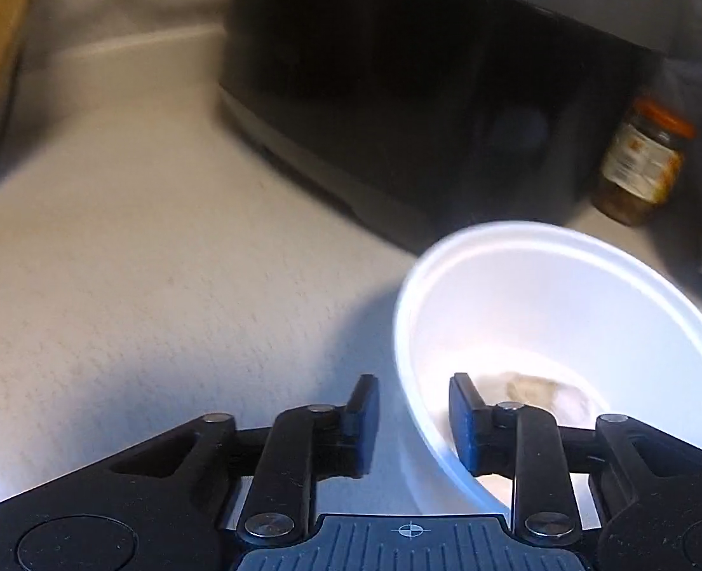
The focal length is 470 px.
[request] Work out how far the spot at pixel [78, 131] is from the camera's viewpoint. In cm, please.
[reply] ~35.1 cm
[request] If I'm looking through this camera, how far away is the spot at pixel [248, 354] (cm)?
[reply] ~22.6 cm
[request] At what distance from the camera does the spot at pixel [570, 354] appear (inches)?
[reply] ~8.4 in
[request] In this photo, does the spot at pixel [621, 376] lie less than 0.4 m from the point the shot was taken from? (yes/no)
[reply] Yes
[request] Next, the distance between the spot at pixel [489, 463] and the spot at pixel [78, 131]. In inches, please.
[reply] ~16.0 in
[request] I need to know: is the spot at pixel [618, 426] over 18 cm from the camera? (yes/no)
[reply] No
